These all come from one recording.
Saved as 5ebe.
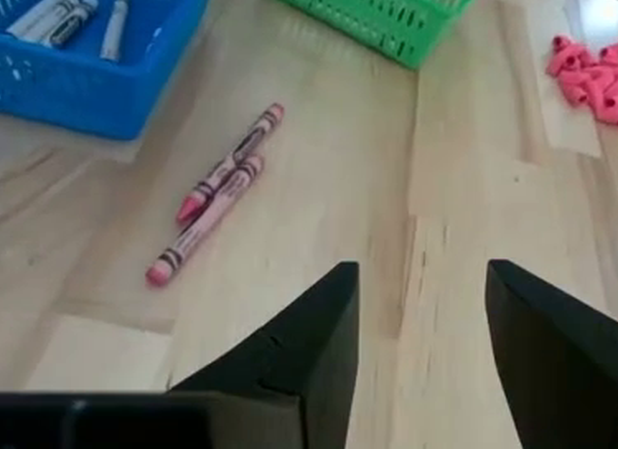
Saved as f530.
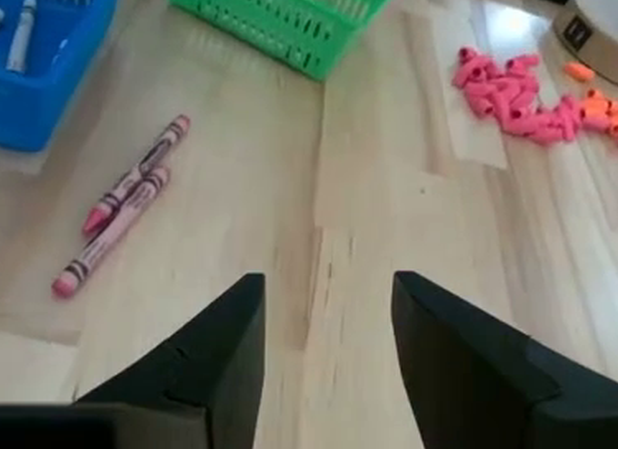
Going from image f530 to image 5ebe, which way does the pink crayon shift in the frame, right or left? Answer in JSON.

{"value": "right"}

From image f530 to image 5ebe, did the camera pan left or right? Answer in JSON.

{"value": "left"}

